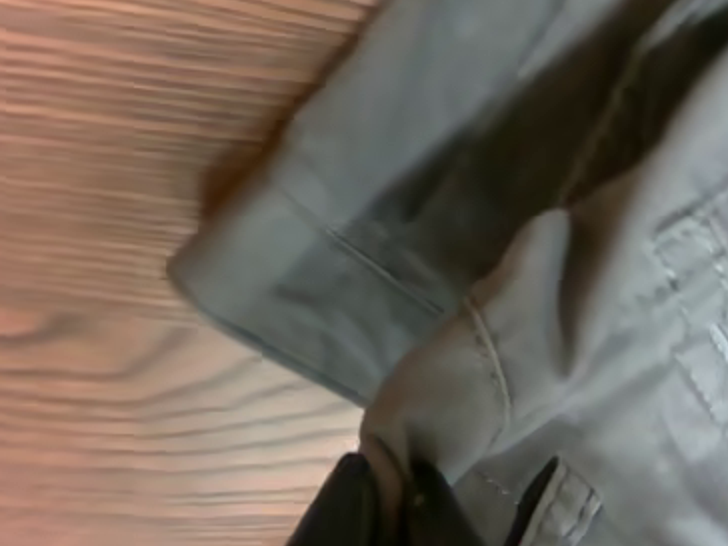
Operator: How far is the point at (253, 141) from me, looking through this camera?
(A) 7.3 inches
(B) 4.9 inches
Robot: A
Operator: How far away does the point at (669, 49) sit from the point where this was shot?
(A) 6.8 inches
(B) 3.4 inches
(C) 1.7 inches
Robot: A
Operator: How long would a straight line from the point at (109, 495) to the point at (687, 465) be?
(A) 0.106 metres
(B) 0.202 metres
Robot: B
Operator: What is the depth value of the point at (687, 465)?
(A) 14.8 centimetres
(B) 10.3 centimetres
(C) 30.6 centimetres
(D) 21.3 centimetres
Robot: D
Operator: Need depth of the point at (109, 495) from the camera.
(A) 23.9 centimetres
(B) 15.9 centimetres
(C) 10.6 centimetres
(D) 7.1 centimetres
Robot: A
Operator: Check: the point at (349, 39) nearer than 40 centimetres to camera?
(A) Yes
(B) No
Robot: A
